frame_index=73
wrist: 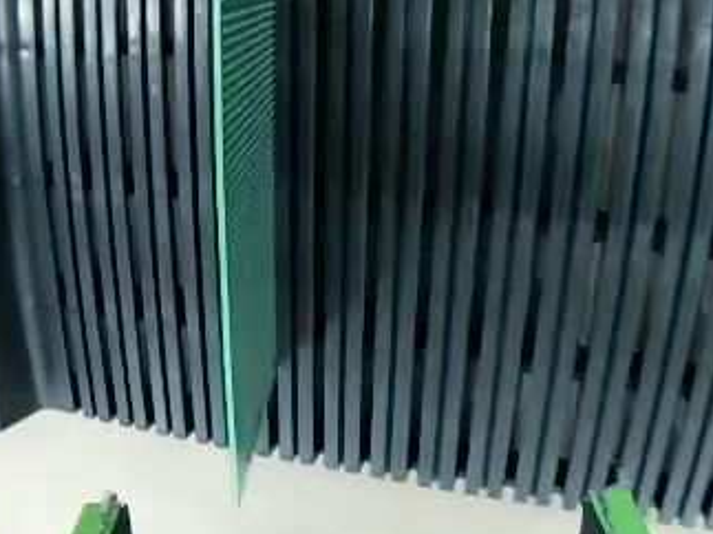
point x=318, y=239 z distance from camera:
23.6 cm
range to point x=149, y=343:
26.3 cm
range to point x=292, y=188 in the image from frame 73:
23.2 cm
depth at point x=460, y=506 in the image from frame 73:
26.5 cm
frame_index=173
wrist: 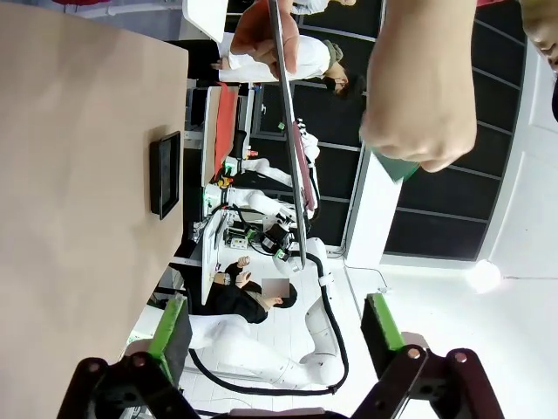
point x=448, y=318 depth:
420.8 cm
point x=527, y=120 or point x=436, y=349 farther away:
point x=527, y=120
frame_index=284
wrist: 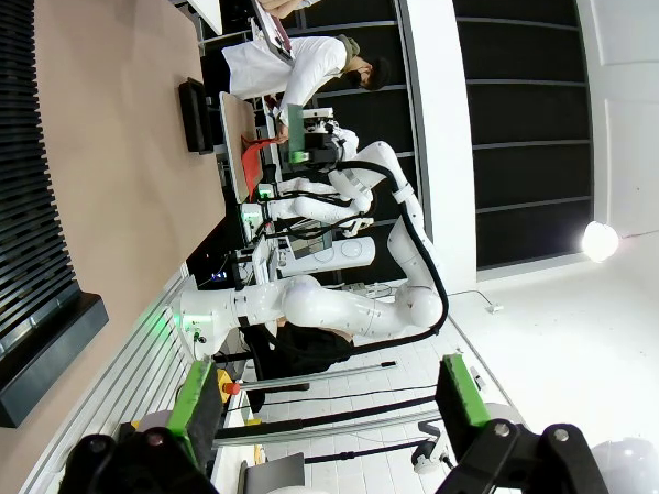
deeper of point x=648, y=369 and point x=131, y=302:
point x=648, y=369
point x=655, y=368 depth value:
297.9 cm
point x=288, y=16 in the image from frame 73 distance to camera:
21.4 cm
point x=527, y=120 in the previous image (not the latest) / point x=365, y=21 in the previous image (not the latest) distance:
335.0 cm
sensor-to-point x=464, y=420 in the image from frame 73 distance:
24.5 cm
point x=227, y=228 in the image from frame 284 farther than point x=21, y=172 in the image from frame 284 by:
182.1 cm
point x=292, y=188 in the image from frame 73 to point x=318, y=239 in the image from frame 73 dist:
1.7 cm
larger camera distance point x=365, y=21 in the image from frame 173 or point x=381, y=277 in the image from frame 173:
point x=381, y=277 in the image from frame 173
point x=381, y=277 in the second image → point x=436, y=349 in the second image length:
173.0 cm
